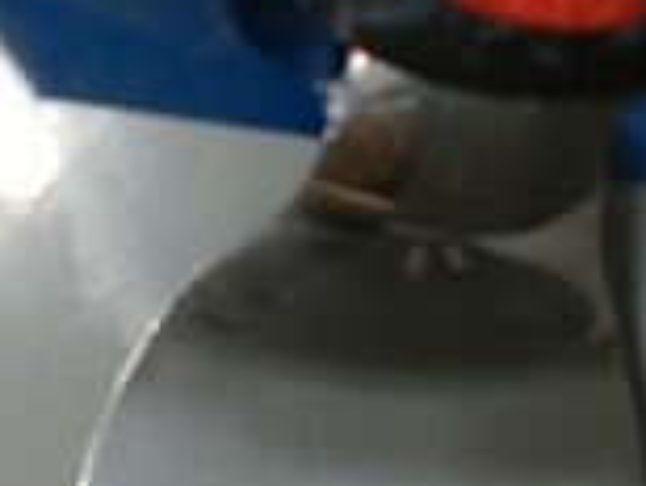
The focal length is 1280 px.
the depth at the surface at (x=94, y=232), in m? I'd estimate 0.096 metres.
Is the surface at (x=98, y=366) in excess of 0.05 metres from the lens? Yes.
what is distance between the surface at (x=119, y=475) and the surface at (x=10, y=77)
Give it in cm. 3.0 centimetres
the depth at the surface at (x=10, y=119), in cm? The depth is 9.5 centimetres.
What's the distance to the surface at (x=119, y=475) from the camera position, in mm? It's 100 millimetres away.
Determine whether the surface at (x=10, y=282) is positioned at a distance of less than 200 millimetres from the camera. Yes.
